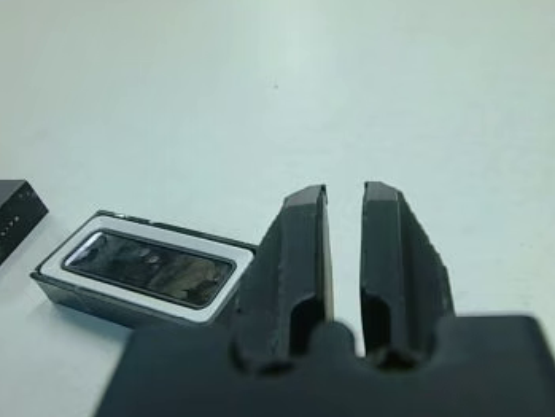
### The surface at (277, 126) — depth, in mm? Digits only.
349

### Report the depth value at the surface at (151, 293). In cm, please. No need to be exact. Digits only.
22

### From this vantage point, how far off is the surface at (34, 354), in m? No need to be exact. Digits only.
0.24

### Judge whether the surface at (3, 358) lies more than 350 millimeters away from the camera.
no

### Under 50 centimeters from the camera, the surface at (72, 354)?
yes

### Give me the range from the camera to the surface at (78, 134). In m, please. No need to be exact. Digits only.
0.40

